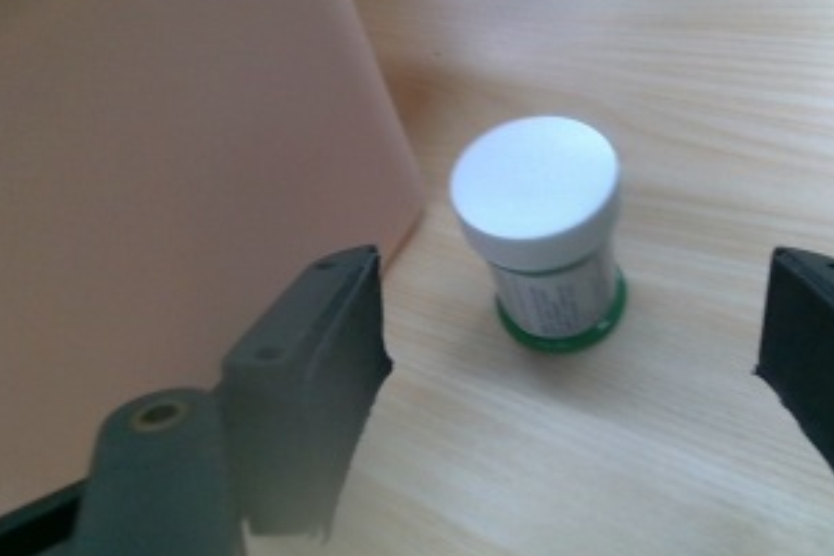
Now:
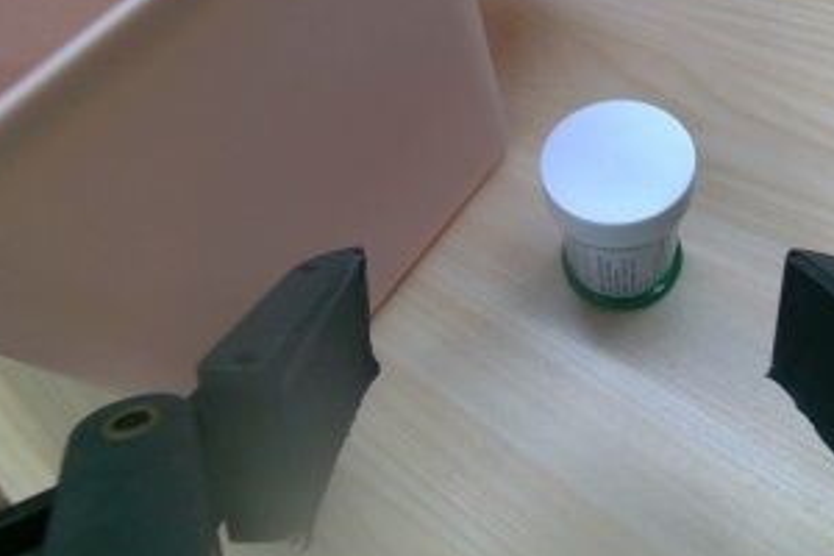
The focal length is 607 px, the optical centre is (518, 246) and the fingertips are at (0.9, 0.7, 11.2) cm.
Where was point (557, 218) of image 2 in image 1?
[477, 245]
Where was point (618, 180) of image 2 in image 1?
[535, 193]
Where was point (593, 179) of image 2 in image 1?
[510, 196]
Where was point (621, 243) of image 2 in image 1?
[551, 262]
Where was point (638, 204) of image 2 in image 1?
[562, 212]
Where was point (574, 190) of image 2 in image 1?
[491, 210]
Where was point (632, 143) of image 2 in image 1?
[547, 154]
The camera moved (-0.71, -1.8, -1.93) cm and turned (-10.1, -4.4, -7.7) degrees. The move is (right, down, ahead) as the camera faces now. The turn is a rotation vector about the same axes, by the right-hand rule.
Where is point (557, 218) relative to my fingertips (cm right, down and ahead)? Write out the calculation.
Match in image 1: (477, 245)
Lens distortion: small
Corrected for the turn = (477, 245) rotated by (10.1, 4.4, 7.7) degrees = (531, 135)
Disparity in y = 135 - 218 = -83 px
Pixels from centre = 135 - 246 = -111 px
Depth = (focal length × move down - pixels from centre × move ahead) / disparity = (607 × (-1.8) - (-111) × (-1.93)) / (-83) = (-1092.6 - 214.23) / (-83) = -1306.83 / (-83) = 15.7 cm
Right of the camera = (x - centre x) × depth / focal length = (557 - 518) × 15.7 / 607 = 1.0 cm
Down from the camera = (y - centre y) × depth / focal length = (218 - 246) × 15.7 / 607 = -0.7 cm
From the fingertips = (right, down, depth) - fingertips = (1.0, -0.7, 15.7) - (0.9, 0.7, 11.2) = (0.1, -1.4, 4.5) cm
Between the fingers? no
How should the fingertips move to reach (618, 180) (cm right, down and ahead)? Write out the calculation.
Match in image 1: (535, 193)
Lens distortion: small
Corrected for the turn = (535, 193) rotated by (10.1, 4.4, 7.7) degrees = (598, 88)
Disparity in y = 88 - 180 = -92 px
Pixels from centre = 88 - 246 = -158 px
Depth = (focal length × move down - pixels from centre × move ahead) / disparity = (607 × (-1.8) - (-158) × (-1.93)) / (-92) = (-1092.6 - 304.94) / (-92) = -1397.54 / (-92) = 15.2 cm
Right of the camera = (x - centre x) × depth / focal length = (618 - 518) × 15.2 / 607 = 2.5 cm
Down from the camera = (y - centre y) × depth / focal length = (180 - 246) × 15.2 / 607 = -1.7 cm
From the fingertips = (right, down, depth) - fingertips = (2.5, -1.7, 15.2) - (0.9, 0.7, 11.2) = (1.6, -2.4, 4.0) cm
Between the fingers? no
